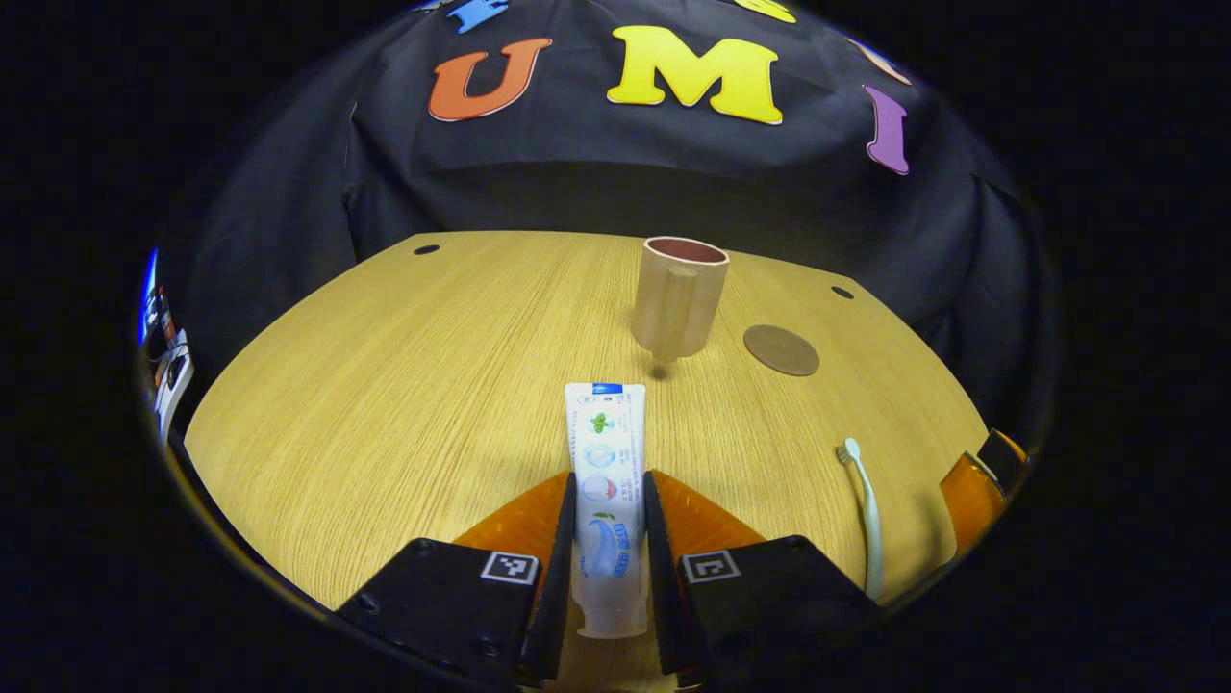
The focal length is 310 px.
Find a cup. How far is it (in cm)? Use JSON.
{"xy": [677, 304], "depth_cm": 19.4}
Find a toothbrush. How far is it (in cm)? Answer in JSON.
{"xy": [848, 450], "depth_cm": 16.4}
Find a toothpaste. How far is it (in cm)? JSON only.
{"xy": [604, 407], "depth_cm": 13.0}
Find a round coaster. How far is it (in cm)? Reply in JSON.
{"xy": [775, 345], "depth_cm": 28.6}
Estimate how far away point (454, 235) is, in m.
0.528
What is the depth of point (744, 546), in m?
0.067
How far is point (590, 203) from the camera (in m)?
0.517
